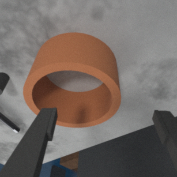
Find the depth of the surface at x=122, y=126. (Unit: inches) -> That's 11.2in.
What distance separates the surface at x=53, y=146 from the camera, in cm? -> 34.1cm or so.
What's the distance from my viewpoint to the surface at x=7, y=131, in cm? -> 30.9cm.
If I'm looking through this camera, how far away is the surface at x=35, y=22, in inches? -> Close to 6.5in.
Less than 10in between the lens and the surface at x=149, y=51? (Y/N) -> Y
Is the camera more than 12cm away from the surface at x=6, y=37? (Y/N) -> Y
